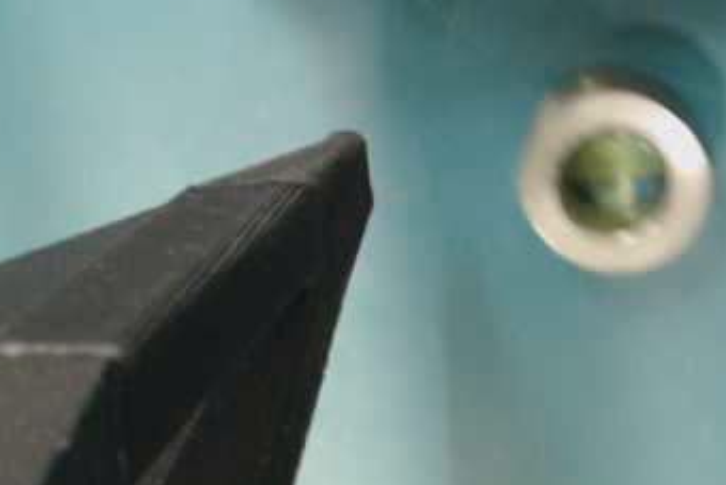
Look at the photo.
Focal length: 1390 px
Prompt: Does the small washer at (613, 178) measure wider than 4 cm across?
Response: No

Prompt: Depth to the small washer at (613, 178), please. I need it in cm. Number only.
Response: 19.1

